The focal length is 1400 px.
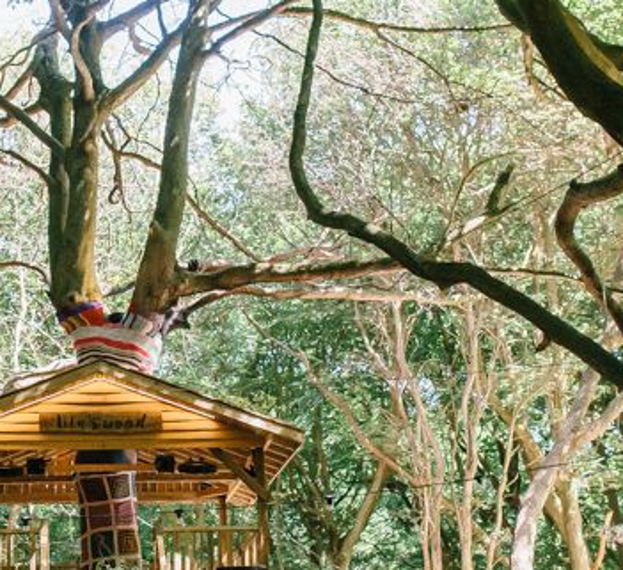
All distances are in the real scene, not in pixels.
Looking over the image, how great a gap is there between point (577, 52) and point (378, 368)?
1905cm

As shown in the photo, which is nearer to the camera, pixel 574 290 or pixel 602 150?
pixel 602 150

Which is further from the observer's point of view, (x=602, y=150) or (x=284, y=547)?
(x=284, y=547)

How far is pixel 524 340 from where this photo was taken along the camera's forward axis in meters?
27.8

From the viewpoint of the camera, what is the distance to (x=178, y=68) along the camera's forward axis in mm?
18912

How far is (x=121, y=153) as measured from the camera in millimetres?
21053

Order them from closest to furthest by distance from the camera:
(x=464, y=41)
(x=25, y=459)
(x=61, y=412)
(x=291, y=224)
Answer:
(x=61, y=412) → (x=25, y=459) → (x=464, y=41) → (x=291, y=224)

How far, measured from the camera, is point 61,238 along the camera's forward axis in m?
18.3

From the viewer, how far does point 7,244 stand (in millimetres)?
28679

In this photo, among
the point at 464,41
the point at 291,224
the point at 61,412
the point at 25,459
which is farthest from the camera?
the point at 291,224

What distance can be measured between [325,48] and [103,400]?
12045 millimetres

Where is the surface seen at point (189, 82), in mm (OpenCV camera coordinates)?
(-1650, -2710, 18953)

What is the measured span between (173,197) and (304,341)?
14.8 metres

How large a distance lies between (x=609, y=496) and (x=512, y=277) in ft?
33.5

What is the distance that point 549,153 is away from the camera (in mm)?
19636

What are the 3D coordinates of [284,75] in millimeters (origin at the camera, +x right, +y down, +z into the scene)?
(-539, -4140, 28092)

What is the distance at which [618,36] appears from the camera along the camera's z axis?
63.4 feet

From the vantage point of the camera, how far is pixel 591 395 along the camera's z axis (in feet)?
75.1

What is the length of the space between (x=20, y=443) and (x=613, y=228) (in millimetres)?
10825

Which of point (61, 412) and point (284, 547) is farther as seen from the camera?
point (284, 547)

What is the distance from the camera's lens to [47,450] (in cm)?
1572

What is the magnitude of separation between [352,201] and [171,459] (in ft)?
20.6

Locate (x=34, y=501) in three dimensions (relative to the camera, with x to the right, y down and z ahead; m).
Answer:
(-4.11, 3.21, 20.46)
